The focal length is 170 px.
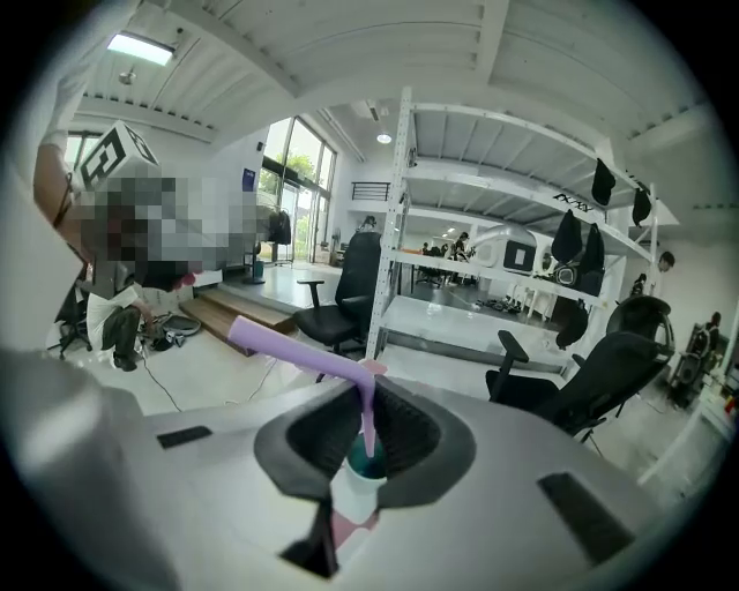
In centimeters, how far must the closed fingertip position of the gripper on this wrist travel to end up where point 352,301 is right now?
90.9

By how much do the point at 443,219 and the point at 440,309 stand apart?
5525 millimetres

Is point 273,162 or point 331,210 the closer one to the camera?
point 273,162

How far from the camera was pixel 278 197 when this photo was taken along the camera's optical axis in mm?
3756

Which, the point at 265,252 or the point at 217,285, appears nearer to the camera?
the point at 217,285

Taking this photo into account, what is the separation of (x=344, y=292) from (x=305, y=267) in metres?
3.507

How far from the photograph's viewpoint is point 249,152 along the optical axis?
2349 mm

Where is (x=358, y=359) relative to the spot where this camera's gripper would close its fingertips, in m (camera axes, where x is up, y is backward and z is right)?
(-0.561, -1.434, -0.087)

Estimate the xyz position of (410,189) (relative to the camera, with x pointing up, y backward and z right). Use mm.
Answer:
(615, -934, 249)

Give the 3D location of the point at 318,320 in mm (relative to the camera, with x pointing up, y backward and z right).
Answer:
(-199, -1227, -367)

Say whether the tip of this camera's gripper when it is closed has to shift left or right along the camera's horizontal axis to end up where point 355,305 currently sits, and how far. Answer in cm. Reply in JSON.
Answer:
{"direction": "left", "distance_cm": 7.4}

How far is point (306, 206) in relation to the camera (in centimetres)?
480.4

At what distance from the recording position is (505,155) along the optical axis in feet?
2.653

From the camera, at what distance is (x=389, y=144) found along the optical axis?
5004 mm

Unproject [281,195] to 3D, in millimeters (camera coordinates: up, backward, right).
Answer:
(2451, -3780, -2201)

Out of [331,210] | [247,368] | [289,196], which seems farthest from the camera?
[331,210]

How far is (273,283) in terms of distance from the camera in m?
2.638

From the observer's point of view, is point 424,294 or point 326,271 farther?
point 326,271

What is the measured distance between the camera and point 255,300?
2040 millimetres

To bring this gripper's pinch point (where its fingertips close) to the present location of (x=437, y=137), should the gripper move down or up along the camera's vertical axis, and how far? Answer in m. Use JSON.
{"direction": "up", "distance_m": 1.056}

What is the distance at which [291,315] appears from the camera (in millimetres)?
1853

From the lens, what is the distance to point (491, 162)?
0.954 m

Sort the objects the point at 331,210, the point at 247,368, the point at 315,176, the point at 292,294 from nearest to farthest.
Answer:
the point at 247,368 → the point at 292,294 → the point at 315,176 → the point at 331,210

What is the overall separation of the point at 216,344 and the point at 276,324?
0.664 m

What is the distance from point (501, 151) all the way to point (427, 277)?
12.484 feet

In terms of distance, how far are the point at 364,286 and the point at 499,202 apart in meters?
1.079

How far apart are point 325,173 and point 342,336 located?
19.890 feet
